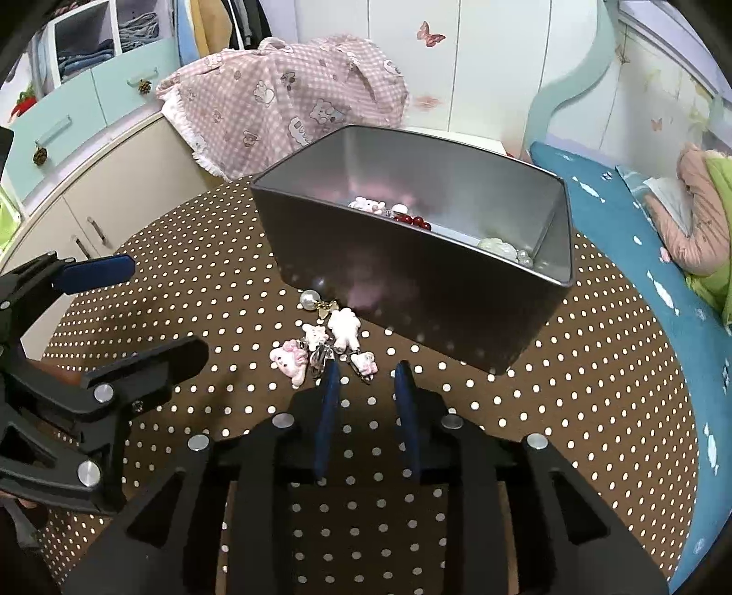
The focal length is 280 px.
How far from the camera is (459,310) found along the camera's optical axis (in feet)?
0.353

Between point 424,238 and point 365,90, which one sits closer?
point 424,238

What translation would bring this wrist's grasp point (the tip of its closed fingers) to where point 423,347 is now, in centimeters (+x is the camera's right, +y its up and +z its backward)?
(2.8, 1.2, -1.0)

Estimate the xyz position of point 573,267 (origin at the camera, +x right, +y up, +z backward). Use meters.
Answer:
(0.072, 0.010, -0.078)

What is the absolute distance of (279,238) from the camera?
13.5 cm

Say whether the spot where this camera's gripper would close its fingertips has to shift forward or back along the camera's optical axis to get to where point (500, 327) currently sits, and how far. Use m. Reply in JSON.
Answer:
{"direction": "back", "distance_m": 0.026}

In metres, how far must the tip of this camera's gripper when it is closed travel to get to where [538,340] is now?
0.097

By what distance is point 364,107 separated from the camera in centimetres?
81.2

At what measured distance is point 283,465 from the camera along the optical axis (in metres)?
0.062

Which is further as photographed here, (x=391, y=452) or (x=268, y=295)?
(x=268, y=295)

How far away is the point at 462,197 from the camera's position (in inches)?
6.55

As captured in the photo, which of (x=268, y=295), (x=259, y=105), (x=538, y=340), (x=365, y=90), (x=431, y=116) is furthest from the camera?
(x=431, y=116)

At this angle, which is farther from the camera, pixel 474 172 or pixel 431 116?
pixel 431 116

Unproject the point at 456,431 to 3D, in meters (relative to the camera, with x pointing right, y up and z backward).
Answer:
(0.025, -0.037, -0.070)

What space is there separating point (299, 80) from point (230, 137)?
256mm

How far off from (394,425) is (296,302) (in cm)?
8.8

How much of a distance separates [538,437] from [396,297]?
8.1 cm

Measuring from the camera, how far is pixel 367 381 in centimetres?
12.9

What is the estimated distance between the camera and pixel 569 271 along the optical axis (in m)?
0.079

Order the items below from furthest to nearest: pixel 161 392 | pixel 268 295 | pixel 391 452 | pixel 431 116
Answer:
pixel 431 116, pixel 268 295, pixel 391 452, pixel 161 392

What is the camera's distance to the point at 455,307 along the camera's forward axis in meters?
0.108

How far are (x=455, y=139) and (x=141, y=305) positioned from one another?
4.242 ft

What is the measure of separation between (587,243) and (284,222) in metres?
0.235

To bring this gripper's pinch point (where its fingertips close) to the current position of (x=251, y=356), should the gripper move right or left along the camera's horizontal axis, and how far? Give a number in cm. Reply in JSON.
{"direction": "left", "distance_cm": 6.2}

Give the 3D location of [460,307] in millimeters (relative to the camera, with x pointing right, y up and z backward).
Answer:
(37, -4, -106)

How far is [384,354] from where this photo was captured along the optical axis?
5.42 inches

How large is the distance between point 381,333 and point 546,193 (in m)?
0.124
